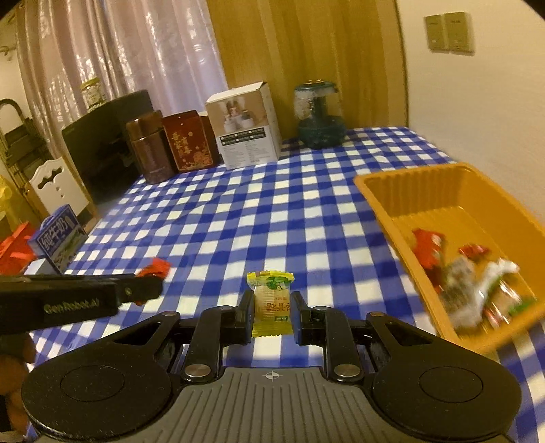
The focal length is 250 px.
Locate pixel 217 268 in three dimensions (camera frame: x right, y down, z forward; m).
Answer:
(-0.074, 0.046, 0.348)

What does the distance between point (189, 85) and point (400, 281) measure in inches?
62.34

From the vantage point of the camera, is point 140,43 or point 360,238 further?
point 140,43

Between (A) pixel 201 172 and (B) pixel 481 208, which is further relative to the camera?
(A) pixel 201 172

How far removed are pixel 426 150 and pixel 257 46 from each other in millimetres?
502

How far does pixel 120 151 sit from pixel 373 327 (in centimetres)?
99.2

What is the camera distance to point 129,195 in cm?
64.2

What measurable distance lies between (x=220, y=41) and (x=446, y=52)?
1.812ft

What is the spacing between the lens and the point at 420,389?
45 mm

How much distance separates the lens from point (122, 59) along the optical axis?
1.14 metres

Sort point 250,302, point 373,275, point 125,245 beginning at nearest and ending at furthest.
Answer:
point 250,302, point 373,275, point 125,245

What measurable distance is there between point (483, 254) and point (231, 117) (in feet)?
1.79

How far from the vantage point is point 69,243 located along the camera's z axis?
2.528ft

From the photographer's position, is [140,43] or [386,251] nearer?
[386,251]

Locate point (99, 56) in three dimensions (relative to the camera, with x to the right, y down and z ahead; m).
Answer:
(-1.131, -1.187, 1.073)

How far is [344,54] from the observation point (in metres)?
0.53

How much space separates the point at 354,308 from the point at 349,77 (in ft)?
2.02

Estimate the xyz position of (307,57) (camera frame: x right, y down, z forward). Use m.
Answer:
(0.096, -0.469, 0.549)

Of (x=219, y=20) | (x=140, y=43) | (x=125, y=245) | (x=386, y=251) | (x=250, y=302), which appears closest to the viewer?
(x=250, y=302)

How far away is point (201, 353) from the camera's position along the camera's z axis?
6.4 centimetres

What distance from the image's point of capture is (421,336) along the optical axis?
0.07m

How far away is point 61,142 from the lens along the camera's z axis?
1511mm

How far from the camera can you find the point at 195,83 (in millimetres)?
1319
